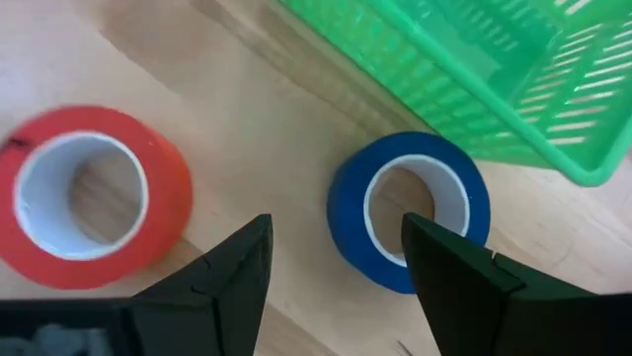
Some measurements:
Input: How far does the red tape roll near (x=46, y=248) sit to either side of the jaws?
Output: left 96 millimetres
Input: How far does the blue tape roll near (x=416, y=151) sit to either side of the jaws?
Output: right 31 millimetres
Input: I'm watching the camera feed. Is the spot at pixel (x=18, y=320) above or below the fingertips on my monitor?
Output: below
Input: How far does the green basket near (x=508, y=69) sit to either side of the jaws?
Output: right 85 millimetres
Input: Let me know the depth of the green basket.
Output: roughly 157 millimetres
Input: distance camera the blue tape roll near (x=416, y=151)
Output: roughly 131 millimetres
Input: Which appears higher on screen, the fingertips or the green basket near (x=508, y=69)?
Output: the green basket near (x=508, y=69)
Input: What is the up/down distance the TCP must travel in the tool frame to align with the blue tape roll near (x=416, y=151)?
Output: up 20 millimetres
